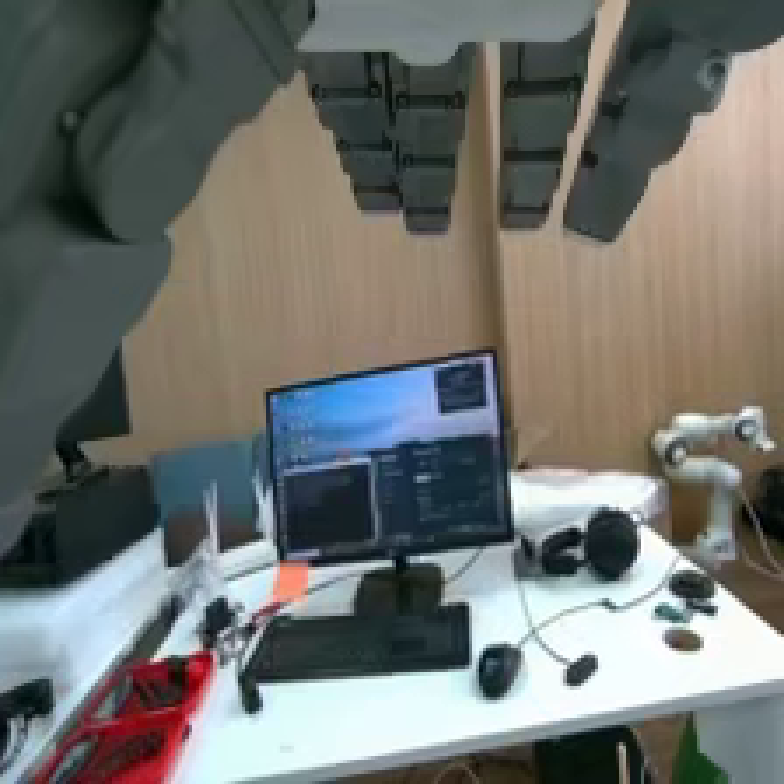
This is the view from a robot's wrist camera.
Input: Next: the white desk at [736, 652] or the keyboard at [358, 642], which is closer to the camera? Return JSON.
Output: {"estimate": "white desk"}
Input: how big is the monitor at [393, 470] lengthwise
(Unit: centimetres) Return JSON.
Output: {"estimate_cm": 54.1}
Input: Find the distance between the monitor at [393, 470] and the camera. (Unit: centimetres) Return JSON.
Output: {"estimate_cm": 108.1}
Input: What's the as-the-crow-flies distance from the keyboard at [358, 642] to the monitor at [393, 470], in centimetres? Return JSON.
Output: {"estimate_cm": 28.4}
